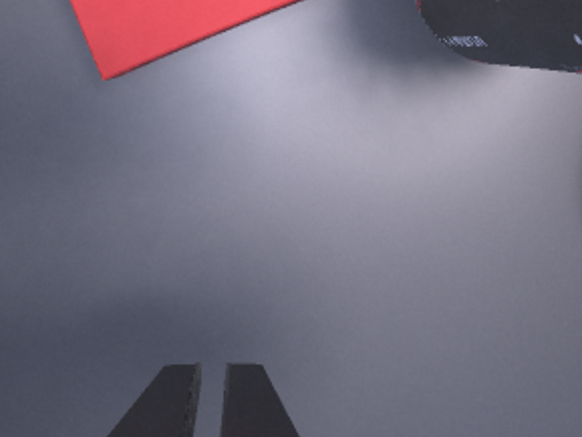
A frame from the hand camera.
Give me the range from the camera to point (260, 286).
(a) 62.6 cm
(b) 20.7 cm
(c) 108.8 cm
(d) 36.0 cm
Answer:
b
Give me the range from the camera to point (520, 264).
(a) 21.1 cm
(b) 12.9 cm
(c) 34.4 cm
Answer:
a
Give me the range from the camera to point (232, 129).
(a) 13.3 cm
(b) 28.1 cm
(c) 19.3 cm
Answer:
c
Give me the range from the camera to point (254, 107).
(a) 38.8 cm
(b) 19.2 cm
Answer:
b
